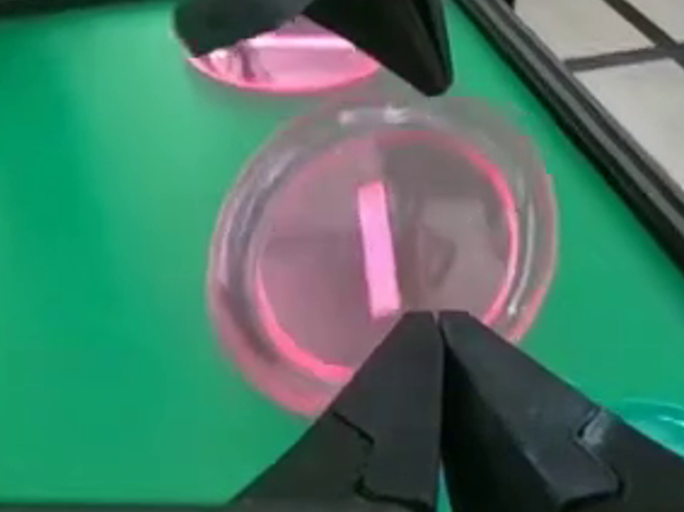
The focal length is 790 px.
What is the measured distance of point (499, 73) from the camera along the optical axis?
0.511 m

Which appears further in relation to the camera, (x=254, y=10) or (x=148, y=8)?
(x=148, y=8)

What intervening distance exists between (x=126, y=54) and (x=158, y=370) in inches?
11.02

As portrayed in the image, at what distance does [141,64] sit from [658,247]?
1.151ft

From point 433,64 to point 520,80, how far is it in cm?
17.4

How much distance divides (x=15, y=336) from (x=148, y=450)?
0.305 feet

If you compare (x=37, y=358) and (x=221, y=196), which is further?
(x=221, y=196)

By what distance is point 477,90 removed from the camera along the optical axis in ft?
1.632

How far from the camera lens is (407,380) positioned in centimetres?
8.3

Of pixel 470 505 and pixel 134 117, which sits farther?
pixel 134 117

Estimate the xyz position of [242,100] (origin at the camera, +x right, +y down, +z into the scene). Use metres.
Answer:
(-0.063, -0.100, 0.497)

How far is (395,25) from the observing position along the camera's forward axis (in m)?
0.333

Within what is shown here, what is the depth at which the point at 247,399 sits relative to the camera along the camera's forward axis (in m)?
0.333

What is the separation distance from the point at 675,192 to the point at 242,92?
10.50 inches

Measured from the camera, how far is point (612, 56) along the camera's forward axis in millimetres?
2199

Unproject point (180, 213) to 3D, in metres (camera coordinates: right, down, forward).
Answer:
(-0.086, -0.023, 0.419)

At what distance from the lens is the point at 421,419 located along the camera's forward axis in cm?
7.4

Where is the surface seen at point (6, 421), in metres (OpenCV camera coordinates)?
(-0.138, 0.068, 0.328)

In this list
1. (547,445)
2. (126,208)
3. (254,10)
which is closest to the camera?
(547,445)

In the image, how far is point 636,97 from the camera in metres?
2.052

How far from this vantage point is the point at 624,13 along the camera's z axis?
2.393 m

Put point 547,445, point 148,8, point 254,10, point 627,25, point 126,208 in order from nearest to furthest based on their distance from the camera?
point 547,445 → point 254,10 → point 126,208 → point 148,8 → point 627,25

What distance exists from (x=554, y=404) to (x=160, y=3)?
581 millimetres
